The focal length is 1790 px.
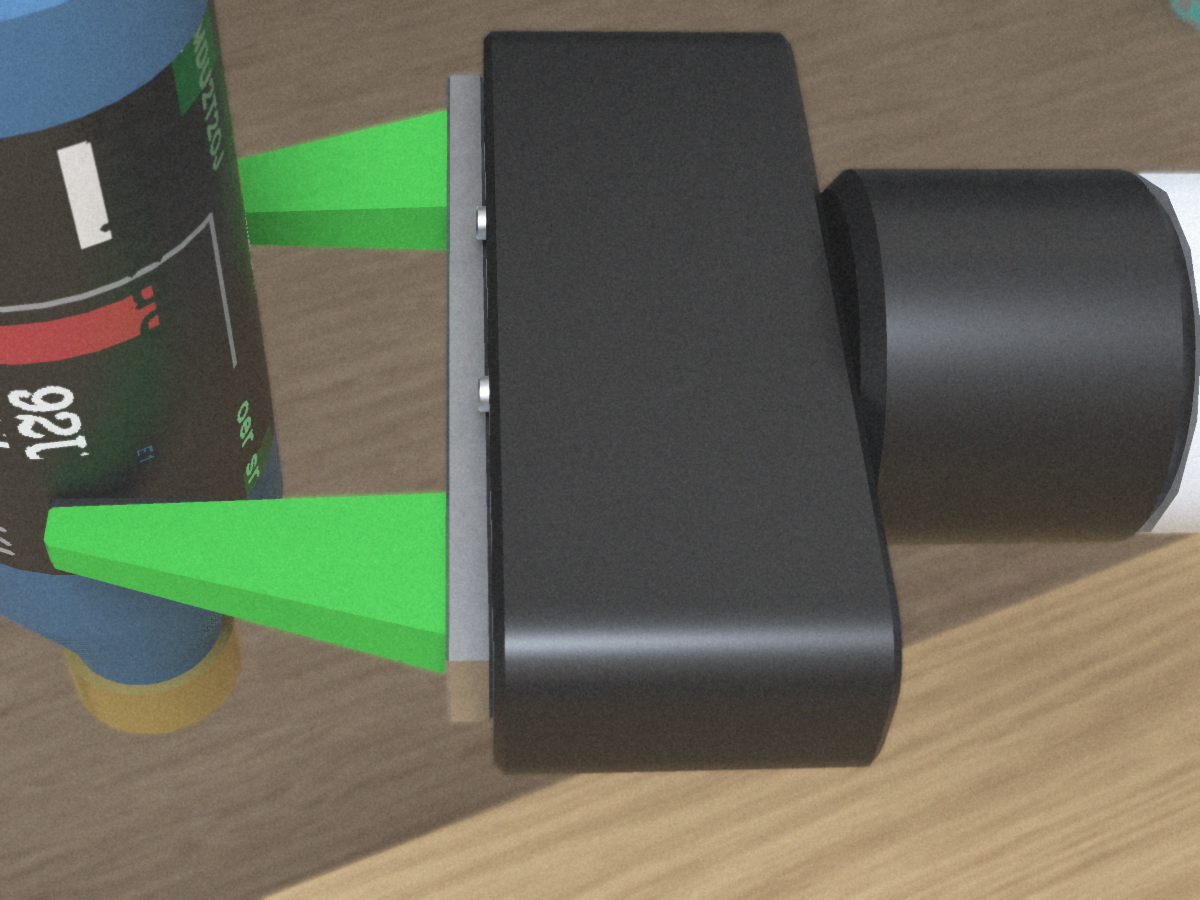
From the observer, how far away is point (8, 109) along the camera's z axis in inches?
7.63

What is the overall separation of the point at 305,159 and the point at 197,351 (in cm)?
6.0

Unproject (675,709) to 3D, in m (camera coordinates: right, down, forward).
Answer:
(0.009, 0.032, 0.222)

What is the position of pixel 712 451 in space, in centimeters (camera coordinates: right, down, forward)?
(1.5, 0.0, 23.7)

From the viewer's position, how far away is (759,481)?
0.769ft

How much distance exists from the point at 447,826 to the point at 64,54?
430mm

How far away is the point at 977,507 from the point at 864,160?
183.5 centimetres

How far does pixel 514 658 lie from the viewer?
218mm

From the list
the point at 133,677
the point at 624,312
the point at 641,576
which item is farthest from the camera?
the point at 133,677

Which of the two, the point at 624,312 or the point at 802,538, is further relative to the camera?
the point at 624,312

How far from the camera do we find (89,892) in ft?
4.462

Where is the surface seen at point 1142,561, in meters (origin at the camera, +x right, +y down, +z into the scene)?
(0.207, 0.043, 0.682)

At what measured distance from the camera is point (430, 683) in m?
1.509

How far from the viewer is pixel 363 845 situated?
1399 mm

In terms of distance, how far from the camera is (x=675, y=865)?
58.2 cm

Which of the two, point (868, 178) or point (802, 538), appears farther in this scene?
point (868, 178)

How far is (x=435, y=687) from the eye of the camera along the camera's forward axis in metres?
1.506

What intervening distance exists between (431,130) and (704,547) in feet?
0.330

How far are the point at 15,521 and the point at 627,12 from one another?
2061 mm

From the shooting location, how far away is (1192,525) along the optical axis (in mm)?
265

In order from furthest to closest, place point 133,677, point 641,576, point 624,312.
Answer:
point 133,677 > point 624,312 > point 641,576

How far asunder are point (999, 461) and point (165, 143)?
0.391ft
